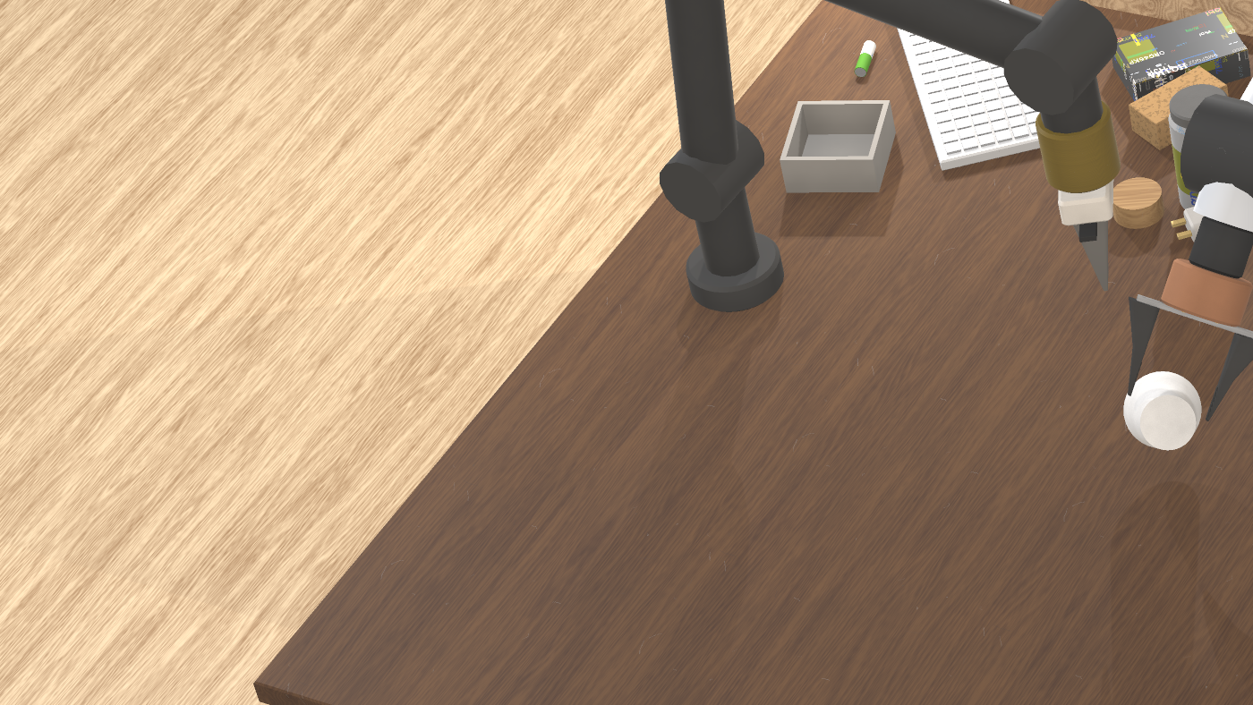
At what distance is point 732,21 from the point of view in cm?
628.9

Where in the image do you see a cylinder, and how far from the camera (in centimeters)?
(1137, 203), 476.4 centimeters

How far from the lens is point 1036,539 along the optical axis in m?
4.437

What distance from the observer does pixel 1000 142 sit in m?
4.908

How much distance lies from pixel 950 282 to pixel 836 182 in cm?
21.5

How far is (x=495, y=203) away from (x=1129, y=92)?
52.75 inches

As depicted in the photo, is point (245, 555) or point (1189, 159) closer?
point (1189, 159)

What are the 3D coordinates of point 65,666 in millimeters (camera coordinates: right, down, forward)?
(-690, 386, 5523)

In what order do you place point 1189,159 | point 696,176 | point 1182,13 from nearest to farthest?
1. point 1189,159
2. point 696,176
3. point 1182,13

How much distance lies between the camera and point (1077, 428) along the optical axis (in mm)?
4551

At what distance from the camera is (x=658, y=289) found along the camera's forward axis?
15.906ft

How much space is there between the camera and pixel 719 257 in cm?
477.0

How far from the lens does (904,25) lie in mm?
4373

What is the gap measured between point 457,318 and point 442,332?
3.0 centimetres

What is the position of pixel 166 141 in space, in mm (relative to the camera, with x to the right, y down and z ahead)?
(-649, -297, 6323)

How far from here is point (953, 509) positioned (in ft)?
14.743

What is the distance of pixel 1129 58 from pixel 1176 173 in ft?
0.754

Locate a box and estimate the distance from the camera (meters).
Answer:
(1180,53), 4.930 meters

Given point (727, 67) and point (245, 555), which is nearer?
point (727, 67)
